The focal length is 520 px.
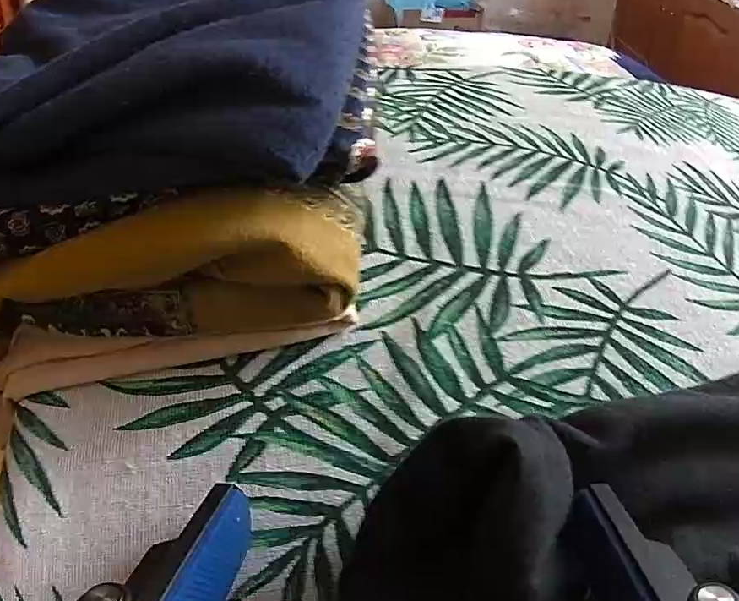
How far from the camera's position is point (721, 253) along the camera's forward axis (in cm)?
19.2

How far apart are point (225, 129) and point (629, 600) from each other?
4.92 inches

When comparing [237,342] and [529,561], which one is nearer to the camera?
[529,561]

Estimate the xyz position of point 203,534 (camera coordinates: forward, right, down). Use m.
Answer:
(0.088, -0.032, 0.043)

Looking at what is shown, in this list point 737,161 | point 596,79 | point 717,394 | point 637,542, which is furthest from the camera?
point 596,79

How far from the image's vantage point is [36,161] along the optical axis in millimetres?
118

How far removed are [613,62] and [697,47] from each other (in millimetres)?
648

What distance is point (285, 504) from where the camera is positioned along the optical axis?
4.73 inches

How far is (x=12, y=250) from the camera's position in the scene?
131 mm

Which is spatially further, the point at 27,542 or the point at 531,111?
the point at 531,111

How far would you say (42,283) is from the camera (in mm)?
129

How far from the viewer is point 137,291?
13.8 cm

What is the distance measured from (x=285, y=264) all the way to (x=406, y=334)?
46 millimetres

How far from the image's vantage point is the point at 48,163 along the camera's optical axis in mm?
119

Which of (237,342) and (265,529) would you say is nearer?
(265,529)

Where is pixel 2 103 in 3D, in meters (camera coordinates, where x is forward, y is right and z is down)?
(0.110, -0.101, -0.057)

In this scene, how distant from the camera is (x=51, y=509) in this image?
11.5cm

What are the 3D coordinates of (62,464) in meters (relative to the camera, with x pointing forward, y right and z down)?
(0.126, -0.089, 0.044)

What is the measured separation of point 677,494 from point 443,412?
0.222 ft

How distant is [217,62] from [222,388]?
88 mm

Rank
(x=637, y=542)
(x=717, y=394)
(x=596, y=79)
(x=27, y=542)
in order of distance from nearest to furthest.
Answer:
1. (x=637, y=542)
2. (x=27, y=542)
3. (x=717, y=394)
4. (x=596, y=79)

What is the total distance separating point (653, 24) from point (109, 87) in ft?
7.357

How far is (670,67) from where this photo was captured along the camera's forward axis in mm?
1652
